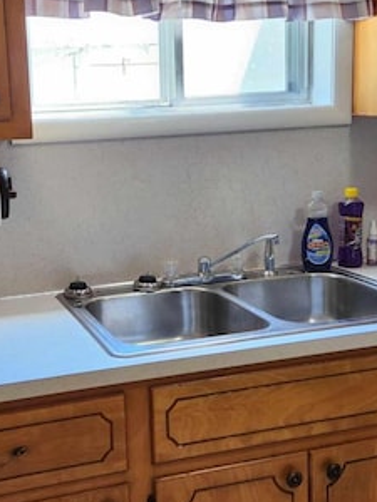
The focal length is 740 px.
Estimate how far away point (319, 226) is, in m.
2.059
